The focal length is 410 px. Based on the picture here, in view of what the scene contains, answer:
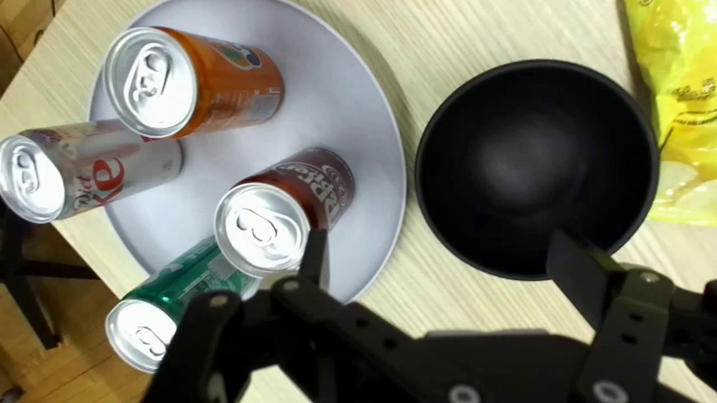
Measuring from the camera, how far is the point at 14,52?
1217 millimetres

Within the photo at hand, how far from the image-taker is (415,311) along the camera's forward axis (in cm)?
32.8

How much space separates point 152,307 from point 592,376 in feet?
0.808

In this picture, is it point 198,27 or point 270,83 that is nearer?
point 270,83

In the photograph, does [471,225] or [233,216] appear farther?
[471,225]

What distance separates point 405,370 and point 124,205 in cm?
35.4

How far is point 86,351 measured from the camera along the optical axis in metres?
1.511

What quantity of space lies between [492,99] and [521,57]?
1.64 inches

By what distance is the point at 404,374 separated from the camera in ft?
0.240

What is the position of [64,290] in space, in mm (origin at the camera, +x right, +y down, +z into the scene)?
(-1053, 333, 1447)

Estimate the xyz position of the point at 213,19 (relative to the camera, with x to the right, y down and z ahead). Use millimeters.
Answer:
(-106, -127, 292)

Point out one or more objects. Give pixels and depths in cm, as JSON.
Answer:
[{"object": "Diet Coke can", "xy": [124, 168], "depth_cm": 27.3}, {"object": "black bowl", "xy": [521, 163], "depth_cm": 26.5}, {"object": "round grey plate", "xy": [330, 95], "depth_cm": 29.0}]

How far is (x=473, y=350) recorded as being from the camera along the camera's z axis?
8.8 cm

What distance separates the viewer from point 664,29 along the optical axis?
219 millimetres

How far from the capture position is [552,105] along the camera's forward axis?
0.803 ft

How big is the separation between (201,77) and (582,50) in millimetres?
222

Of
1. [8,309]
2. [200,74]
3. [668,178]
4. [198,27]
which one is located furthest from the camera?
[8,309]

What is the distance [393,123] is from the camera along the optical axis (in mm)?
272
